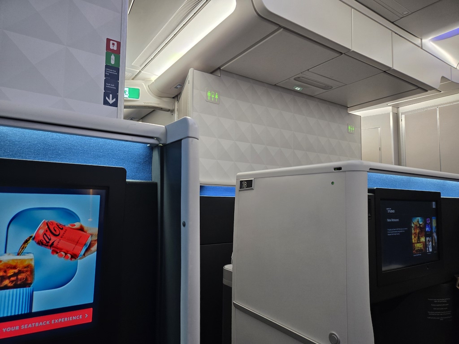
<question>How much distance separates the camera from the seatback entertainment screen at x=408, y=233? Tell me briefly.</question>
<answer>That's 129.1 cm.</answer>
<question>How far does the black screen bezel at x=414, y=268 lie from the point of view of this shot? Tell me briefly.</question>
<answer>It's about 129.4 cm away.</answer>
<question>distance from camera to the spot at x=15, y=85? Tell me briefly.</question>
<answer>About 99.6 cm from the camera.</answer>
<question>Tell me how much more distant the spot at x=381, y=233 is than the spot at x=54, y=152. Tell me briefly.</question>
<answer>The spot at x=381, y=233 sits 22.9 cm further back.</answer>
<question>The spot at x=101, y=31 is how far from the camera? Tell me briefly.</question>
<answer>Close to 112.7 cm.</answer>
